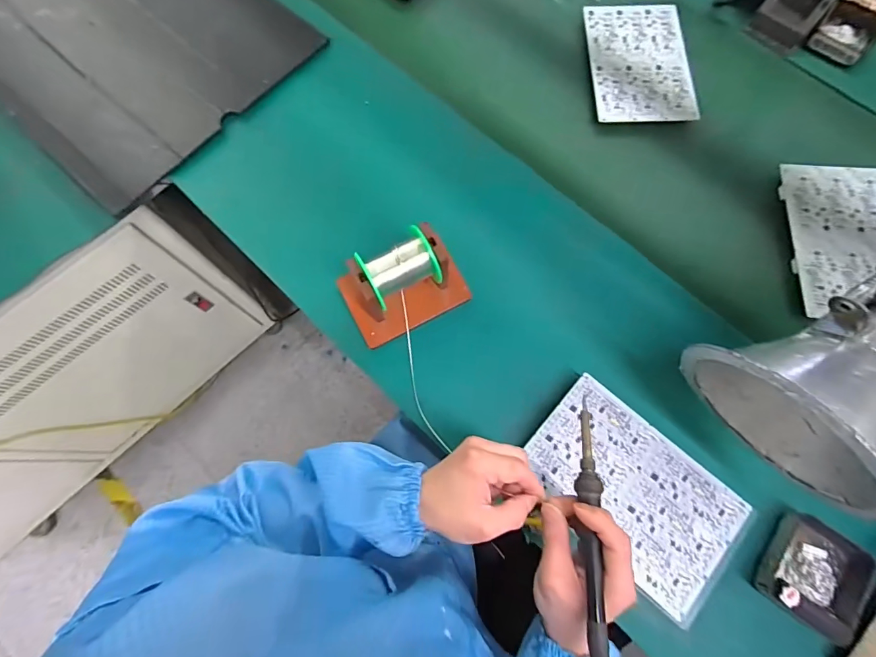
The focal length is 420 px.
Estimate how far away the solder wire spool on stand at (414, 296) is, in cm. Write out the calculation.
Endpoints: (349, 310), (452, 257)
Real size: about 13.0 cm
Size in pixels = sqrt((452 - 349)^2 + (310 - 257)^2) = 116 px
Distance = focal length * real size / size in pixels = 420 * 13.0 / 116 = 47.1 cm
